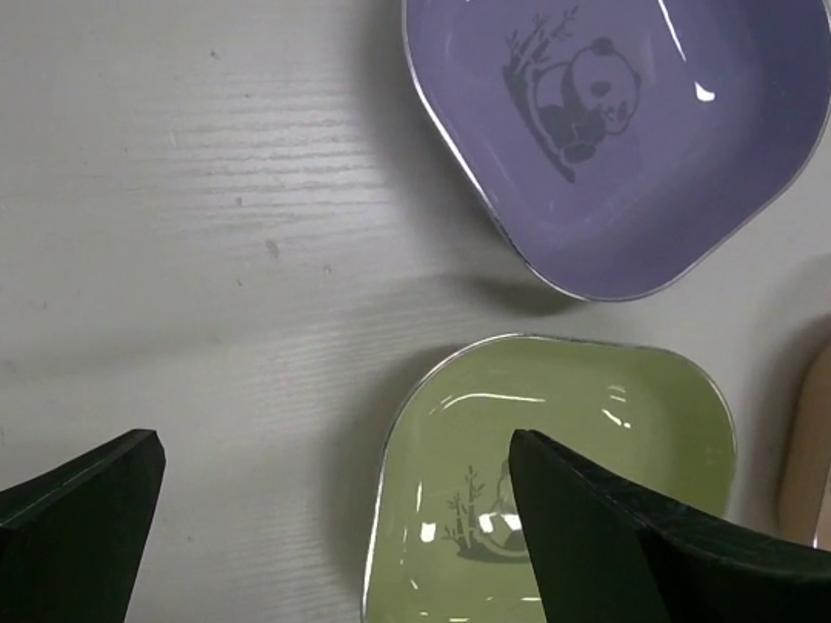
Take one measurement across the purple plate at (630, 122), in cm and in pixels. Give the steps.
True size ≈ 13.0 cm
Edges: (451, 149), (814, 149)
Size in the image = 814 − 451 = 363 px
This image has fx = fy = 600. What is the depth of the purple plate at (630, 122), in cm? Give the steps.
Distance = focal length × true size / size in the image = 600 × 13.0 / 363 = 21.5 cm
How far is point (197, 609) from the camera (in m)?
0.227
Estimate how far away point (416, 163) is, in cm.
21.7
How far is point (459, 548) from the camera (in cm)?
24.6
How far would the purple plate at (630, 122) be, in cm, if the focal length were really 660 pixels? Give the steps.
Distance = focal length × true size / size in the image = 660 × 13.0 / 363 = 23.6 cm
